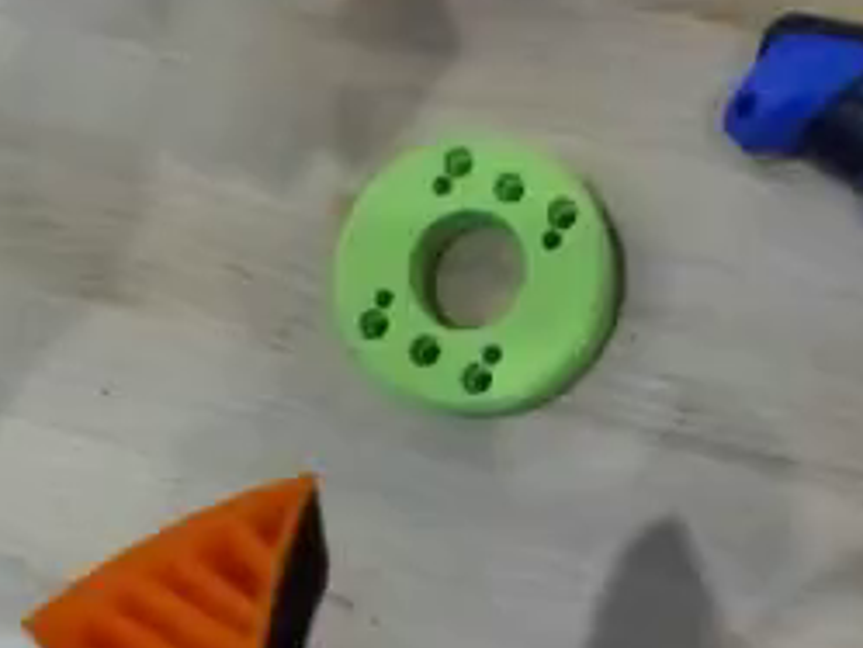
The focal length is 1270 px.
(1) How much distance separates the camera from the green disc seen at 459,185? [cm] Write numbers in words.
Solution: Forty centimetres
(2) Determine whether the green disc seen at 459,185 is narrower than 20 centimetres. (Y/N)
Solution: Y
